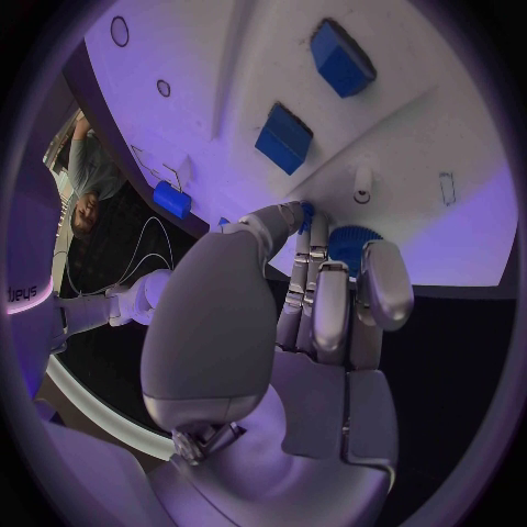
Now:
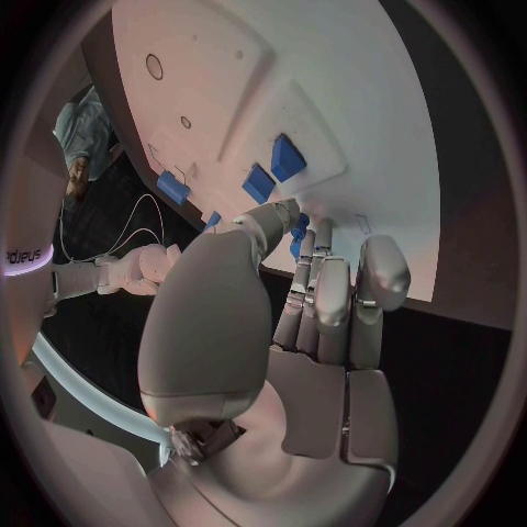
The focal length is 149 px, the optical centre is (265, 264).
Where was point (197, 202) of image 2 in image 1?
[201, 213]
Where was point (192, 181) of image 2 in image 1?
[191, 185]
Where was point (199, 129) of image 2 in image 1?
[182, 90]
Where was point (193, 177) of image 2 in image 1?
[191, 179]
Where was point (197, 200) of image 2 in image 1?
[201, 210]
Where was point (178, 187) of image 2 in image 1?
[176, 196]
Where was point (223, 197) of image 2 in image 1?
[230, 194]
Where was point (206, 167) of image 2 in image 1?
[203, 155]
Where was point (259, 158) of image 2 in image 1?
[281, 92]
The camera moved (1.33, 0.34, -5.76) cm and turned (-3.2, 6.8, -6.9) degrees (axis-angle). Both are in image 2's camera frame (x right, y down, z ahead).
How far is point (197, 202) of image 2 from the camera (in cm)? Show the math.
Same point in image 1: (201, 213)
Lens distortion: too large to triangulate
Estimated depth ≈ 28.6 cm
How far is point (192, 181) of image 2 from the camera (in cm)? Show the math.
Same point in image 1: (191, 185)
Lens distortion: too large to triangulate
Estimated depth ≈ 21.7 cm
